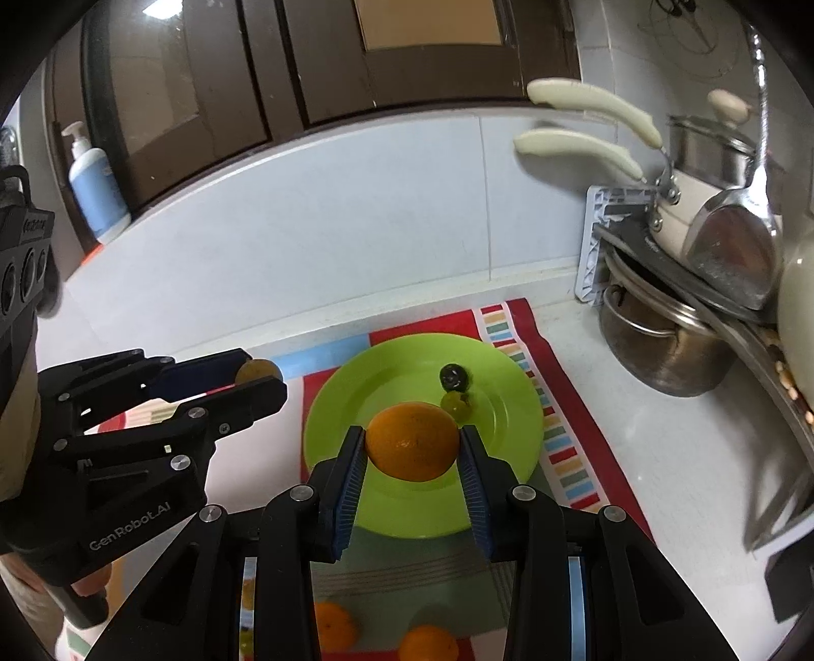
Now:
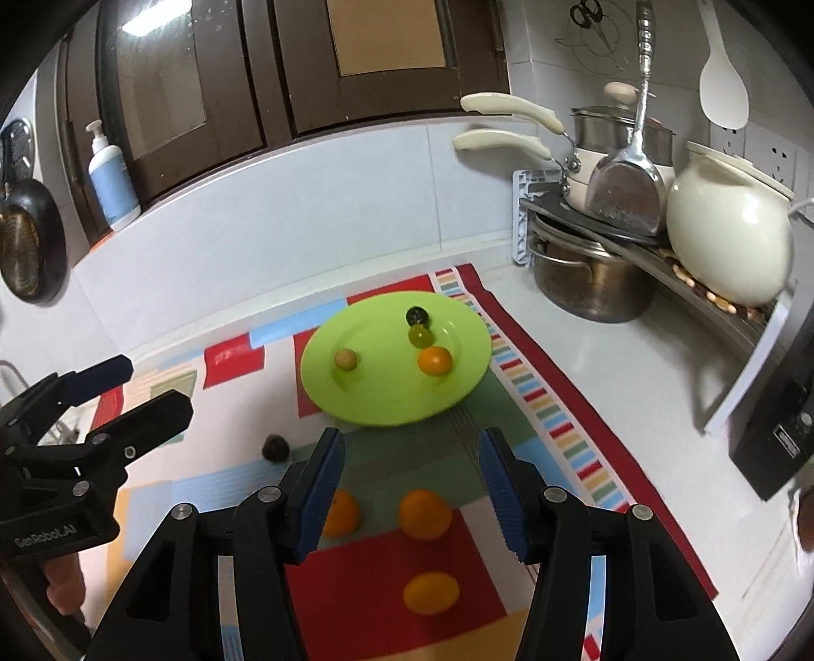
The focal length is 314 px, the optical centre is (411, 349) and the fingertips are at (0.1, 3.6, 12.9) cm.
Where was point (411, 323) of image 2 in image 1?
[446, 387]
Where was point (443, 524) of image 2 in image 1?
[449, 659]
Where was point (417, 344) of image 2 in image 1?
[451, 415]
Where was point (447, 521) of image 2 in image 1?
[454, 657]
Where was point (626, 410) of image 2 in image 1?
[677, 512]
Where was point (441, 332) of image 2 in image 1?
[482, 399]
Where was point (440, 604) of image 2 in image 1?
out of view
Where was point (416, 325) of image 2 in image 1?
[452, 392]
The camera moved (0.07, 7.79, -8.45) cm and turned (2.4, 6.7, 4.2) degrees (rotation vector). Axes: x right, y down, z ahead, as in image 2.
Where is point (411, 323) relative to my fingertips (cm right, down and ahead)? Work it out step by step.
Same point in image 1: (446, 387)
Lens distortion: small
With the camera's turn undone = (446, 387) rotated by (-2.4, -6.7, -4.2) degrees = (412, 399)
Shift in y = 399 − 323 = 76 px
Pixels from centre = 399 − 349 = 50 px
Depth = (focal length × move down − pixels from centre × move ahead) ÷ shift = (314 × 7.79 − 50 × (-8.45)) ÷ 76 = (2446.06 − (-422.5)) ÷ 76 = 2868.56 ÷ 76 = 37.7 cm
Right of the camera = (x − centre x) × depth ÷ focal length = (411 − 411) × 37.7 ÷ 314 = 0.0 cm
Down from the camera = (y − centre y) × depth ÷ focal length = (323 − 349) × 37.7 ÷ 314 = -3.1 cm
Offset = (right, down, depth) − fingertips = (0.0, -3.1, 37.7) − (0.1, 3.6, 12.9) = (-0.1, -6.7, 24.8) cm
Would the fingertips close on that exact spot? no
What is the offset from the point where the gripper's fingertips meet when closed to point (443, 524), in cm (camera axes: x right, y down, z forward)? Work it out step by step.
Same point in image 1: (449, 659)
Lens distortion: too large to triangulate
Depth ≈ 19.7 cm
Right of the camera ≈ 2.3 cm
Down from the camera ≈ 12.4 cm
Offset = (right, down, depth) − fingertips = (2.3, 12.4, 19.7) − (0.1, 3.6, 12.9) = (2.2, 8.8, 6.8) cm
Would the fingertips close on that exact spot? no
